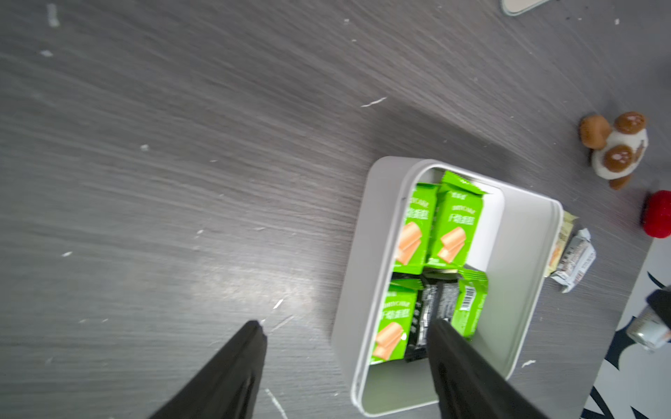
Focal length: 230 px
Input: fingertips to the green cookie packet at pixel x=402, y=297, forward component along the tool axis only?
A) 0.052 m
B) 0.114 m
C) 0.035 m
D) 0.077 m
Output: D
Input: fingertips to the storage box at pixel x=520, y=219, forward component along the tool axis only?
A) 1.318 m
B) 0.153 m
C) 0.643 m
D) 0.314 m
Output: B
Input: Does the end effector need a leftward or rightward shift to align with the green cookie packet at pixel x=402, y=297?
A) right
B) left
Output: A
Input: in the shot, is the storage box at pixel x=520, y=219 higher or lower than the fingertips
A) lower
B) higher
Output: B
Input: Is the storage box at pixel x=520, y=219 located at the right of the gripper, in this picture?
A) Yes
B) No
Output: A
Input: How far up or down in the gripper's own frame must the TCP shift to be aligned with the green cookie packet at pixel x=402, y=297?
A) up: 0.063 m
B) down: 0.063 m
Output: B
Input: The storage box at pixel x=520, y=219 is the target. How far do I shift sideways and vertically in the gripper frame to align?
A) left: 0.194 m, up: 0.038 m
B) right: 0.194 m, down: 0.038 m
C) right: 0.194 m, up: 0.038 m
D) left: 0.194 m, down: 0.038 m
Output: B
